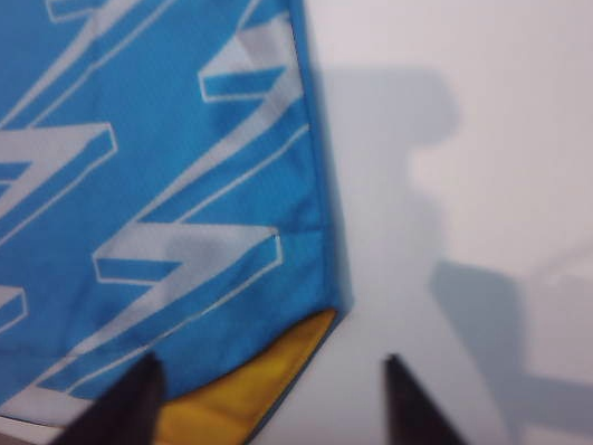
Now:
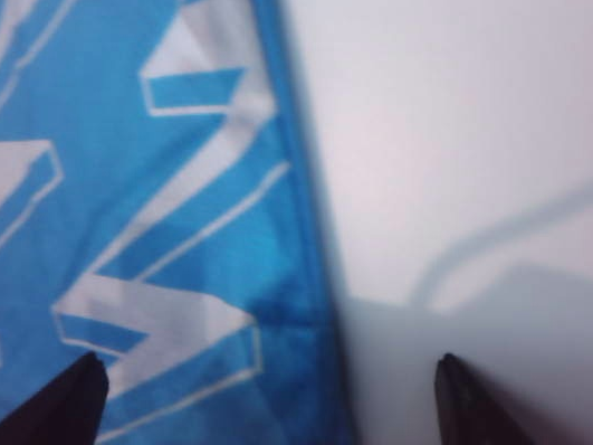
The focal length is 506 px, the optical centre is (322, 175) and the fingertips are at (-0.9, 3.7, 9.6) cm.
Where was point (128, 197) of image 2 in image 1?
[176, 161]
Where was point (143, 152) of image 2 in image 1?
[193, 128]
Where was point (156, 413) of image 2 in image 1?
[184, 321]
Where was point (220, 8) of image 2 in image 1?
[272, 31]
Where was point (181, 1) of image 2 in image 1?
[240, 28]
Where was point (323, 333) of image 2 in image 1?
[327, 233]
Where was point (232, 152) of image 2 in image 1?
[266, 123]
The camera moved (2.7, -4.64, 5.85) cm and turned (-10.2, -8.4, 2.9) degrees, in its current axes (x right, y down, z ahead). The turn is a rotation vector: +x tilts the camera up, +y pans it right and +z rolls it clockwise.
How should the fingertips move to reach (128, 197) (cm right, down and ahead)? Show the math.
Same point in image 1: (176, 161)
Lens distortion: small
Corrected for the turn = (176, 161) rotated by (10.2, 8.4, -2.9) degrees = (249, 77)
Disparity in x = 249 - 128 = 121 px
Pixels from centre = 249 - 322 = -73 px
Depth = (focal length * move right - pixels from centre * move ahead) / disparity = (506 * 2.7 - (-73) * 5.85) / 121 = (1366.2 - (-427.05)) / 121 = 1793.25 / 121 = 14.8 cm
Right of the camera = (x - centre x) * depth / focal length = (128 - 322) * 14.8 / 506 = -5.7 cm
Down from the camera = (y - centre y) * depth / focal length = (197 - 175) * 14.8 / 506 = 0.6 cm
From the fingertips = (right, down, depth) - fingertips = (-5.7, 0.6, 14.8) - (-0.9, 3.7, 9.6) = (-4.8, -3.1, 5.2) cm
Is that point where the fingertips would close? no
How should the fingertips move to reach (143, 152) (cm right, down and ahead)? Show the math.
Same point in image 1: (193, 128)
Lens distortion: small
Corrected for the turn = (193, 128) rotated by (10.2, 8.4, -2.9) degrees = (263, 42)
Disparity in x = 263 - 143 = 120 px
Pixels from centre = 263 - 322 = -59 px
Depth = (focal length * move right - pixels from centre * move ahead) / disparity = (506 * 2.7 - (-59) * 5.85) / 120 = (1366.2 - (-345.15)) / 120 = 1711.35 / 120 = 14.3 cm
Right of the camera = (x - centre x) * depth / focal length = (143 - 322) * 14.3 / 506 = -5.1 cm
Down from the camera = (y - centre y) * depth / focal length = (152 - 175) * 14.3 / 506 = -0.7 cm
From the fingertips = (right, down, depth) - fingertips = (-5.1, -0.7, 14.3) - (-0.9, 3.7, 9.6) = (-4.2, -4.4, 4.7) cm
Is that point where the fingertips would close? no
